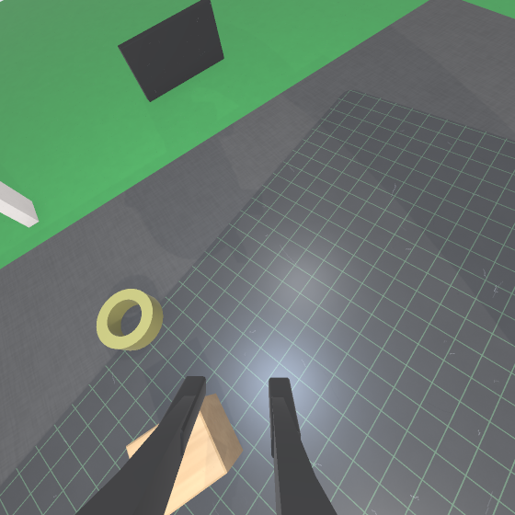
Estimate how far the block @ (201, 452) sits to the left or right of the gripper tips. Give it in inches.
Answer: left: 1.0
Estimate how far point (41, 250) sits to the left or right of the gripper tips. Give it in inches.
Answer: left: 9.5
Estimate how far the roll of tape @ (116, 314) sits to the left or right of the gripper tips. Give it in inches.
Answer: left: 4.8
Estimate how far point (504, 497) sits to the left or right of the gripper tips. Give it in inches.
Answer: right: 6.4
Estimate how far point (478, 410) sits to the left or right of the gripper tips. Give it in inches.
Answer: right: 6.3
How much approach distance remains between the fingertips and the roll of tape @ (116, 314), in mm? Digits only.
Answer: 125
